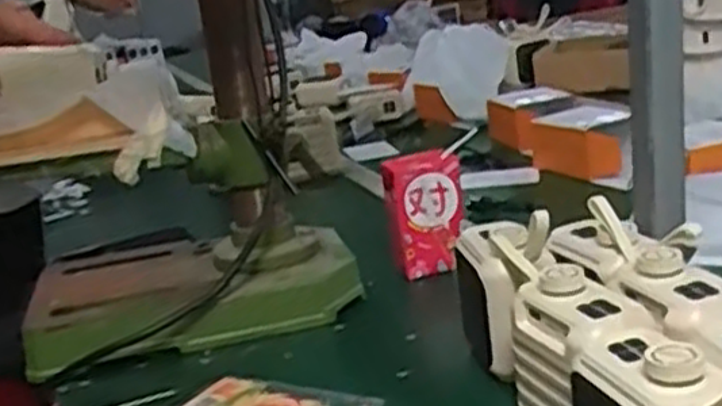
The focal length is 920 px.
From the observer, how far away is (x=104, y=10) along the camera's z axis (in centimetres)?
231.1

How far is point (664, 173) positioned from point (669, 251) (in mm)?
101

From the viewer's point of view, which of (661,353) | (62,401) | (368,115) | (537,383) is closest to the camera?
(661,353)

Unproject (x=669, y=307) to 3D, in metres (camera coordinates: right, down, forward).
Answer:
(0.173, 0.059, 0.512)

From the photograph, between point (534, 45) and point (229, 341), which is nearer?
point (229, 341)

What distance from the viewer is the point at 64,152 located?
73.6cm

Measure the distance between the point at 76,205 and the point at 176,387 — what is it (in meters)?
0.674

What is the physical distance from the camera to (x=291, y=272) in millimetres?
806

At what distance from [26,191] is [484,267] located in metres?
0.389

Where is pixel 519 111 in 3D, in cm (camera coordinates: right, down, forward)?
(21.8, -12.5, 125.7)

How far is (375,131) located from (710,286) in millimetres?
1069

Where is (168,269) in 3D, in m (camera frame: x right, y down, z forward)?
(-0.177, 0.062, 0.853)

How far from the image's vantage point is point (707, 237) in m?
0.810

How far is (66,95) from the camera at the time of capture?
28.77 inches

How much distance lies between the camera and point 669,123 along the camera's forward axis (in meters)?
0.614

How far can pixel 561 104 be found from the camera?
1.252 meters

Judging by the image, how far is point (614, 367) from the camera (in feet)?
1.466

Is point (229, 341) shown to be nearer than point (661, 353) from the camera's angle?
No

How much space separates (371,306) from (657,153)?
11.67 inches

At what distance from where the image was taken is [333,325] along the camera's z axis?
0.779 metres

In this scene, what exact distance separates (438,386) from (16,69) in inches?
16.67

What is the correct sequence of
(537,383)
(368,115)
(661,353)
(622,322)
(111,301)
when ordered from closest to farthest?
(661,353), (622,322), (537,383), (111,301), (368,115)
